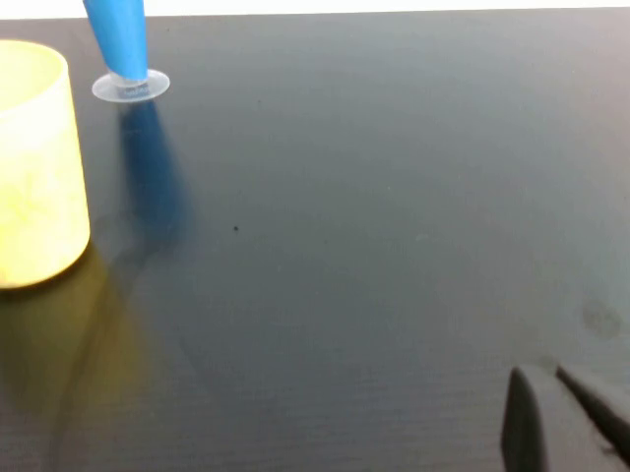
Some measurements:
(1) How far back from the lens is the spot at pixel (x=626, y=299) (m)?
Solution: Approximately 0.285 metres.
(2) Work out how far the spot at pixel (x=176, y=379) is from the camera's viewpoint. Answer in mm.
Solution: Around 247 millimetres.
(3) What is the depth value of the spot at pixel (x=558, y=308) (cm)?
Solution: Around 28.1 centimetres.
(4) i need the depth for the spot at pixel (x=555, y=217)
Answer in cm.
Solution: Roughly 33.4 centimetres.
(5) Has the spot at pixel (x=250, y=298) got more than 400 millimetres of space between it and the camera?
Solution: nope
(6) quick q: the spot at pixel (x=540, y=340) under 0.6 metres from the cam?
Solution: yep
